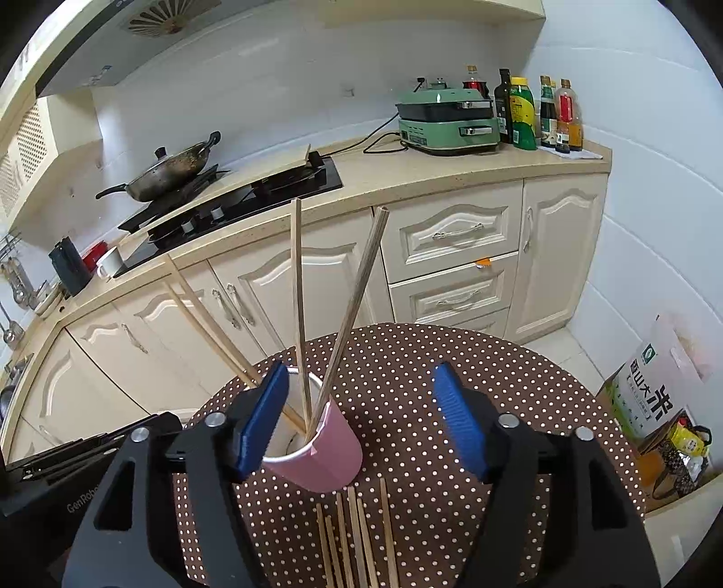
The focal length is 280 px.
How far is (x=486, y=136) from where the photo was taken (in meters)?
0.60

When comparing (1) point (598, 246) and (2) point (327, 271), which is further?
(1) point (598, 246)

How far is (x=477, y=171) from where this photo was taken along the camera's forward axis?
1.790 ft

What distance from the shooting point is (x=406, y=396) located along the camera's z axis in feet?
0.93

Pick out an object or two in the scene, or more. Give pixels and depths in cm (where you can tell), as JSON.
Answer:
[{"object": "black hob", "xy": [235, 195], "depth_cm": 66.6}, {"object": "wok", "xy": [172, 170], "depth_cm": 60.4}, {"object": "rice bag", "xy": [655, 389]}, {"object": "green appliance", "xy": [448, 122], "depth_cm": 59.0}, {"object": "round brown polka-dot table", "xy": [455, 359]}, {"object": "pink paper cup", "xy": [323, 446], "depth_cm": 16.6}]

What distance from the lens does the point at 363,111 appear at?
0.90 m

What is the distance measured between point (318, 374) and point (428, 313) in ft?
1.74

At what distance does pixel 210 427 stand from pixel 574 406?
0.32 metres

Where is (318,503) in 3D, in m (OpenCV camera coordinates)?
(-0.040, 0.195, 0.206)

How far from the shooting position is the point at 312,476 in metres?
0.18

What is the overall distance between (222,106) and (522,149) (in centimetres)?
106.4

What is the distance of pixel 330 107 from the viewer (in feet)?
2.87

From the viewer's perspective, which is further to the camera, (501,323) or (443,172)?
(501,323)

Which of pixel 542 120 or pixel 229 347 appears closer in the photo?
pixel 229 347

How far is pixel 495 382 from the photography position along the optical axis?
267 mm

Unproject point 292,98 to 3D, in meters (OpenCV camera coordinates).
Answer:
(-0.253, -0.730, 0.826)

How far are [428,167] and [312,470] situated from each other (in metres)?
0.65

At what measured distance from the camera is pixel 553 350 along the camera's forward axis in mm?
979
